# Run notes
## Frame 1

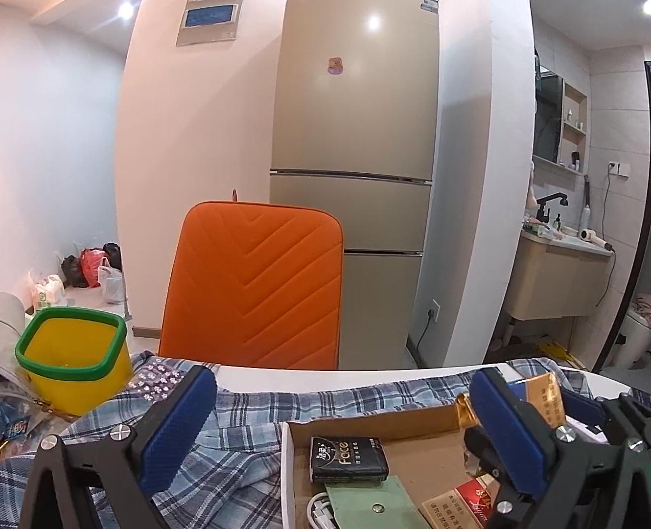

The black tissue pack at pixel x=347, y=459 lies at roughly 8.2 inches from the camera.
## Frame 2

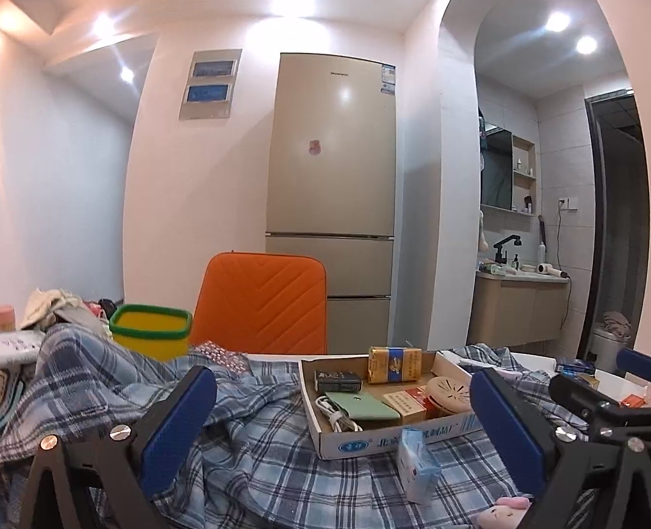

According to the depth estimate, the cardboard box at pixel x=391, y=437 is 10.7 inches from the camera.
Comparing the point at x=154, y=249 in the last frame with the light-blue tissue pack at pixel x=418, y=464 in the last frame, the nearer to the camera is the light-blue tissue pack at pixel x=418, y=464 in the last frame.
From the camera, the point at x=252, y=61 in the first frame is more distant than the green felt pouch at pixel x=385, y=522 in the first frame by 39.6 inches.
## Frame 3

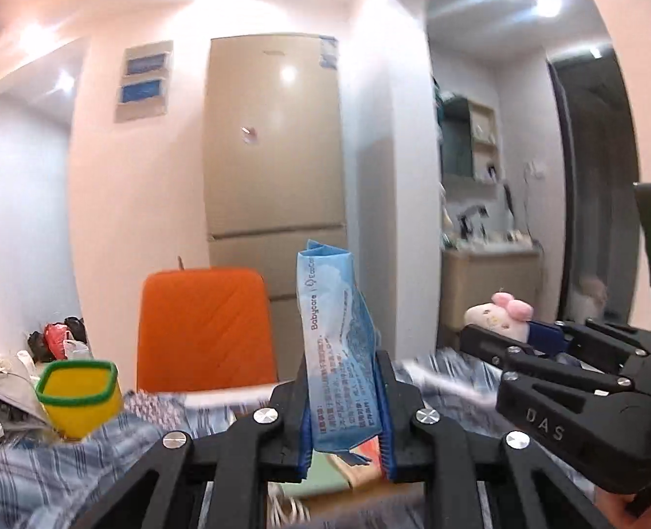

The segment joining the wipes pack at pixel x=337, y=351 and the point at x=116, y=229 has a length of 66.1 inches.
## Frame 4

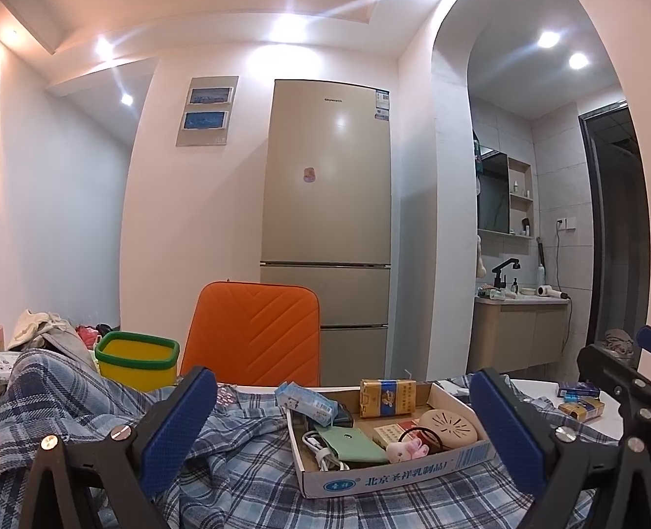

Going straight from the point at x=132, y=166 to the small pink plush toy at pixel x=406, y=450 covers 76.8 inches.
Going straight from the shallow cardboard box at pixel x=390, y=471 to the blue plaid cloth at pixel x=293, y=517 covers 4.2 inches.
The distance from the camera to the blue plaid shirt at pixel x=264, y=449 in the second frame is 11.0 inches.
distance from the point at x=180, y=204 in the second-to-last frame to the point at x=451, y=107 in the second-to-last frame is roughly 68.3 inches
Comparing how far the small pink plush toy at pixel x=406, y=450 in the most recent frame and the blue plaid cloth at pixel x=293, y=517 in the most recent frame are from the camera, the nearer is the blue plaid cloth.
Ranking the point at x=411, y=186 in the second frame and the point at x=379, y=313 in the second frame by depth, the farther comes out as the point at x=411, y=186 in the second frame.
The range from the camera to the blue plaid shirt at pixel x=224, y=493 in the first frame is 7.0 inches.
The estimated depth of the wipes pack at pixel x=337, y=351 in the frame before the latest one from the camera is 3.8 inches.
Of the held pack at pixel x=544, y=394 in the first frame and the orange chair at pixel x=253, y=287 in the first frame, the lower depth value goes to the held pack.
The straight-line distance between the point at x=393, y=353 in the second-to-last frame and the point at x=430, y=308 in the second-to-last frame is 11.1 inches.
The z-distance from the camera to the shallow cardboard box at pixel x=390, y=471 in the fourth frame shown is 9.4 inches.
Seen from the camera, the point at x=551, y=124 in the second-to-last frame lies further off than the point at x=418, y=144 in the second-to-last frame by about 7.4 inches.
